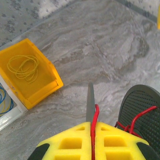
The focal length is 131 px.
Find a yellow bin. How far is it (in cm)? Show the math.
Location: (43, 93)
Endpoints: (8, 47), (44, 98)
Size in pixels = sqrt((44 - 8)^2 + (98 - 47)^2) = 62 px
Physical size ≈ 18.5 cm
Distance = focal length * physical size / size in pixels = 131 * 18.5 / 62 = 39.1 cm
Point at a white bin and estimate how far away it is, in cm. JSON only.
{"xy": [0, 128], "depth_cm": 32.3}
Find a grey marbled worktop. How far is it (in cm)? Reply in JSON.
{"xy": [115, 50], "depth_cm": 51.6}
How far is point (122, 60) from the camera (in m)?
0.497
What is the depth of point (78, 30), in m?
0.549
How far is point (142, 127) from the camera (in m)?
0.143
